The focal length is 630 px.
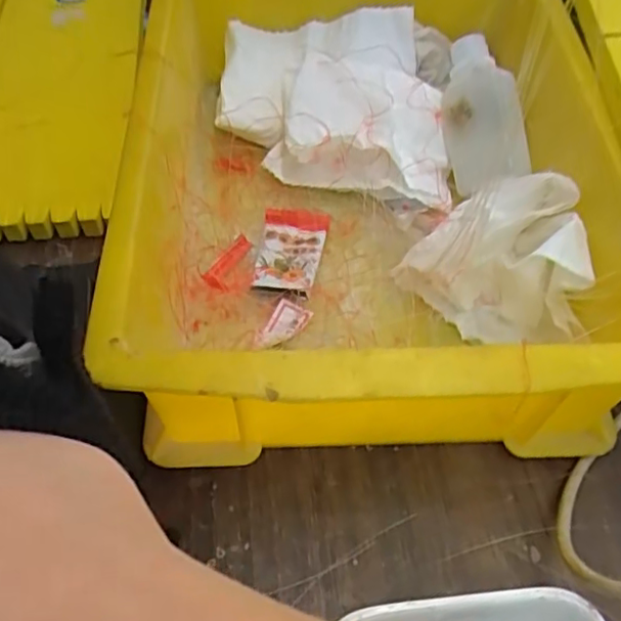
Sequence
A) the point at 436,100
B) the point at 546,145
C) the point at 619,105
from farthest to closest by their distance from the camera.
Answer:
1. the point at 436,100
2. the point at 546,145
3. the point at 619,105

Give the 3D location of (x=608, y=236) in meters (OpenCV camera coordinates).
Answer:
(0.103, -0.026, 0.218)

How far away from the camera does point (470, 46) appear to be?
0.29 metres

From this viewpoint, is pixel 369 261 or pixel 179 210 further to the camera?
pixel 369 261

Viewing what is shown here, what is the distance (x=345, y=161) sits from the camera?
289 millimetres

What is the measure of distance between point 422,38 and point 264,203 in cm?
12.1

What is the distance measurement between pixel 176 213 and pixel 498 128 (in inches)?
5.97

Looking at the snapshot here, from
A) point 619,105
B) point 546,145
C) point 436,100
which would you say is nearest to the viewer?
point 619,105

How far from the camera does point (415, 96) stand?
0.997 feet

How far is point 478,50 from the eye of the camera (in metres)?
0.29

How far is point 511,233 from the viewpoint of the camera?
0.24 m

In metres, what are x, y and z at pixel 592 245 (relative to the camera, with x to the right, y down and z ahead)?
(0.100, -0.023, 0.223)

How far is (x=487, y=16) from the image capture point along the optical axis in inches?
12.23

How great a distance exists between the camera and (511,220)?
0.24 m

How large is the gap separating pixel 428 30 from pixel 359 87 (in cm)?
6.0

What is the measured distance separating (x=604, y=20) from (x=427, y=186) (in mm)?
95

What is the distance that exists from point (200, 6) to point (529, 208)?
0.19 m

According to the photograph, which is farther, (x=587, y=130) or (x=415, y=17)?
(x=415, y=17)

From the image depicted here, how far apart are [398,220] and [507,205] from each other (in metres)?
0.05

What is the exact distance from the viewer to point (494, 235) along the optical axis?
238 millimetres

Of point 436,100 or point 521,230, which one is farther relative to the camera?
point 436,100

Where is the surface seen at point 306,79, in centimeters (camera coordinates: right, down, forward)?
(-0.2, -11.1, 30.5)

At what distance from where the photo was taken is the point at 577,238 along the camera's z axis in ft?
0.73
